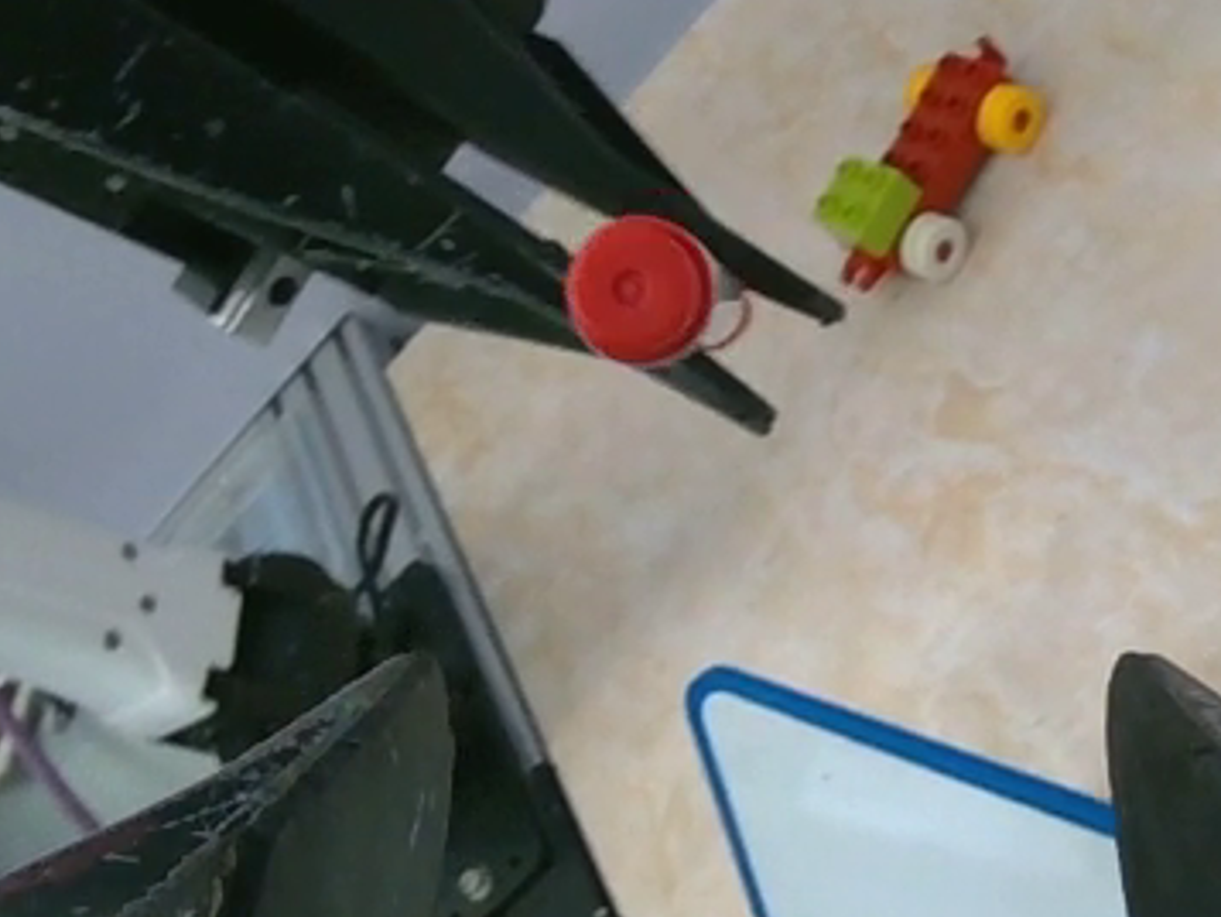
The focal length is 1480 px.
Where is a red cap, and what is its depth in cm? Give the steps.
Position in the image: (644, 282)
Edge pixels: (569, 267), (709, 313)
Apparent size = √((709 − 569)² + (313 − 267)²) = 147 px
True size ≈ 2.0 cm
Distance from the camera = focal length × true size / apparent size = 1480 × 2.0 / 147 = 20.1 cm
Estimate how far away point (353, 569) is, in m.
0.793
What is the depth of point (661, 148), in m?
0.780
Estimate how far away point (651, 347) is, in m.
0.200
